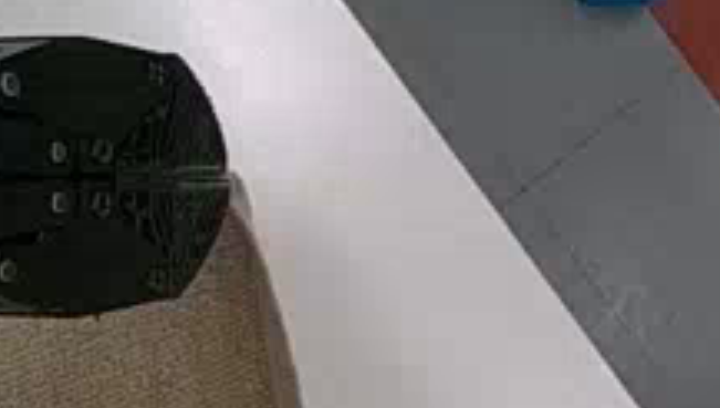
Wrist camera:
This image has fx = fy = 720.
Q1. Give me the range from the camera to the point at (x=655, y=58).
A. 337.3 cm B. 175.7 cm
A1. B. 175.7 cm

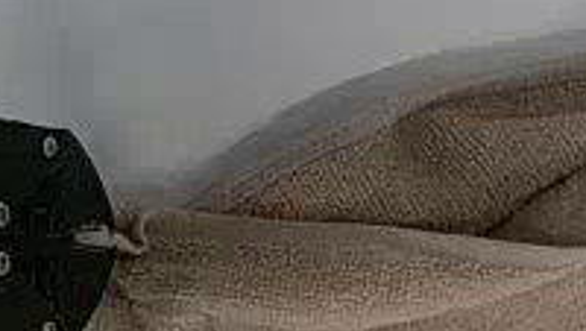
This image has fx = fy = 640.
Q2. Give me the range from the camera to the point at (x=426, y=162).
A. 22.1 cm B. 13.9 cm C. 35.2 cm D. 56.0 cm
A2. A. 22.1 cm

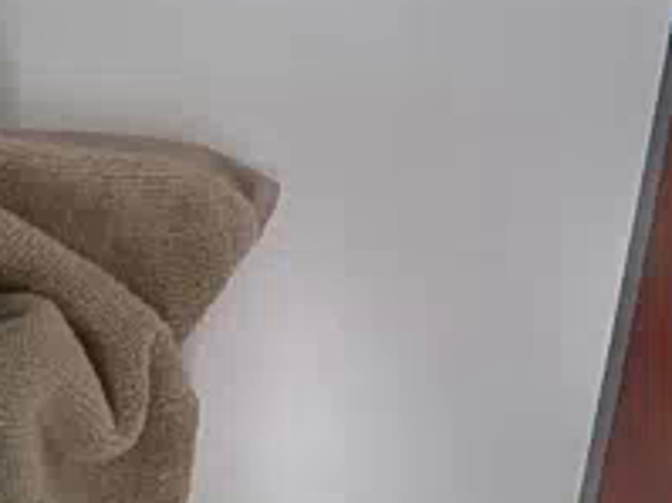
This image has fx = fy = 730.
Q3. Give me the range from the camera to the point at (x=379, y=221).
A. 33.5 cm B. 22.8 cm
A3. A. 33.5 cm

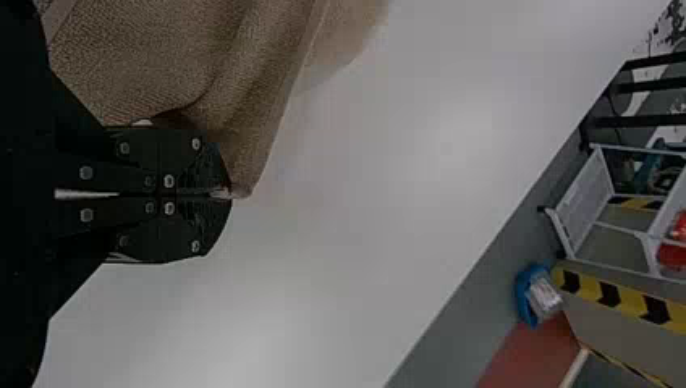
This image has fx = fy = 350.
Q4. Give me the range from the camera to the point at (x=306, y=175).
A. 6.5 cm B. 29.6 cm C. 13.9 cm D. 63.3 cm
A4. B. 29.6 cm

